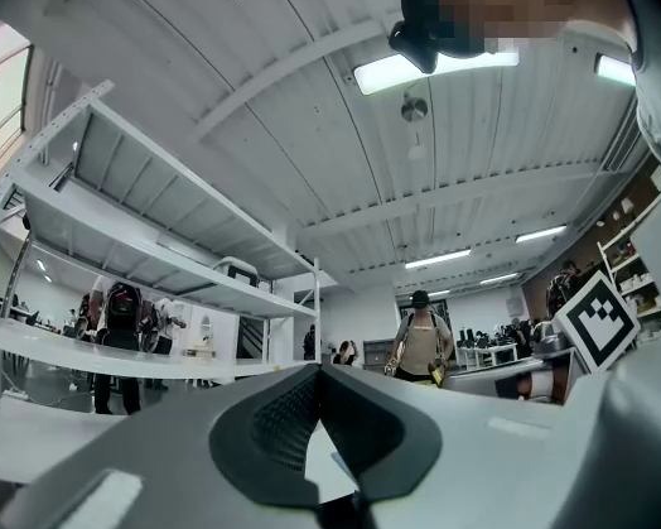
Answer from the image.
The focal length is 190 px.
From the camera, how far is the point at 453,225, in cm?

Somewhere near 292.6 cm.

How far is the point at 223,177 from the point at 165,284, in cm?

Around 120.3 cm.

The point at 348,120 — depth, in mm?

Its depth is about 1467 mm.

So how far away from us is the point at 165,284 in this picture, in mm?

Depth: 867 mm.

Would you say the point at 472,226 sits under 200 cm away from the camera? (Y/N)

N

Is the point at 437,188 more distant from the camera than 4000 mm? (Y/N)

N

